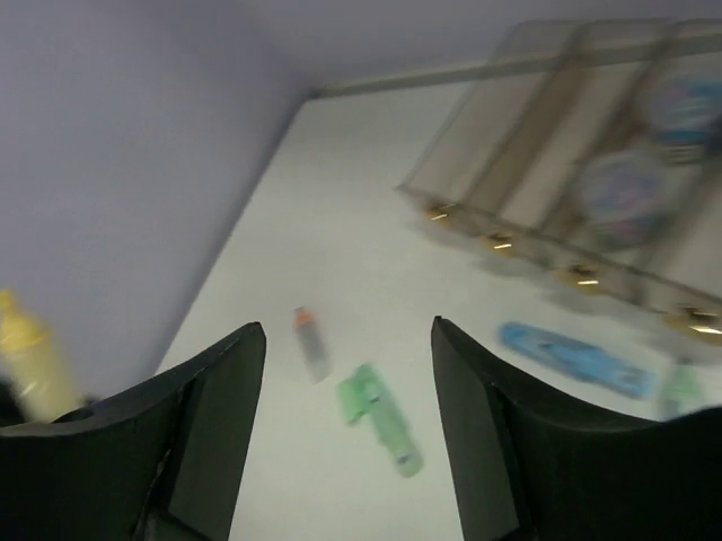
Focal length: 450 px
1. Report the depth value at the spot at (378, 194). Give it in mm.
Depth: 570 mm.
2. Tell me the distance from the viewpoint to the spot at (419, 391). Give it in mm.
Maybe 415 mm.
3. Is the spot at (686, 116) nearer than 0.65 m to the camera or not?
Yes
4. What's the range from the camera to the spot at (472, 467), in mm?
101 mm.
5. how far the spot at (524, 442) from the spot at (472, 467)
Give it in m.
I'd say 0.037 m.
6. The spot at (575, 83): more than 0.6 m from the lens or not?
No
